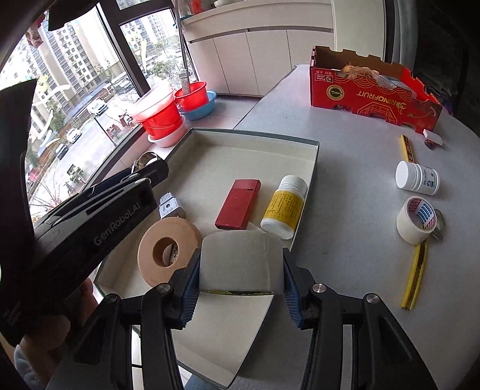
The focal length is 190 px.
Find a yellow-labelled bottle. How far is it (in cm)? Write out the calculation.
Pixel: (285, 207)
Opposite edges: (270, 199), (301, 213)
Span in pixels = sqrt((301 - 270)^2 + (213 - 199)^2) = 34 px
Physical span: about 3.3 cm
Depth = focal length * physical span / span in pixels = 190 * 3.3 / 34 = 18.4 cm
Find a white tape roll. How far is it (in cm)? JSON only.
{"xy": [241, 261], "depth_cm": 8.1}
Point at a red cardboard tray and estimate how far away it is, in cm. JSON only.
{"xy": [372, 90], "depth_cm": 22.1}
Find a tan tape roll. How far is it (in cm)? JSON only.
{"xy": [169, 249], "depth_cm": 19.6}
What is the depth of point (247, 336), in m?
0.146
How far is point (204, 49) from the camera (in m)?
1.044
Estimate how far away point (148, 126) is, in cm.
109.2
